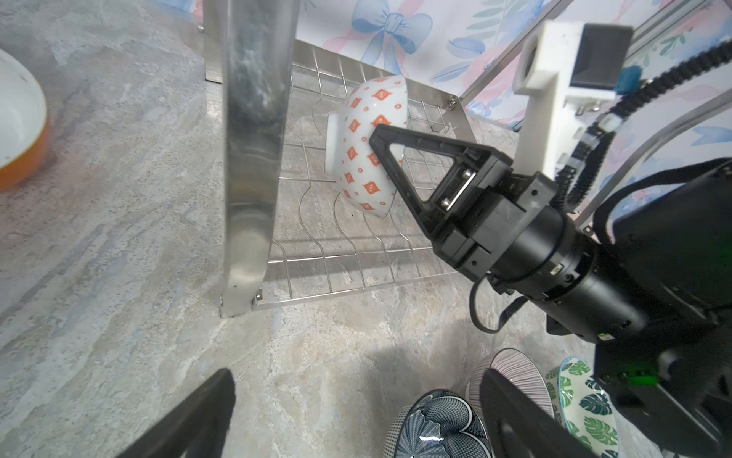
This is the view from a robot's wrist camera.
The spot at pixel column 463, row 436 is at a depth of 26 cm.
The range from the camera to the spot at pixel column 248, row 139 is 9 cm.
The vector from the spot at pixel column 662, row 46 to the spot at pixel column 289, row 215 has a length of 80 cm.
From the camera's viewpoint, the closer of the spot at pixel column 289, row 215 and the spot at pixel column 662, row 46 is the spot at pixel column 289, row 215.
The spot at pixel column 103, row 302 and the spot at pixel column 229, row 134 differ in depth, and the closer of them is the spot at pixel column 229, row 134.
As the crow flies, the spot at pixel column 248, row 139 to the spot at pixel column 272, row 48 is 3 cm.
Measured point to point, the spot at pixel column 103, row 302 and the spot at pixel column 229, row 134 are 21 cm apart.
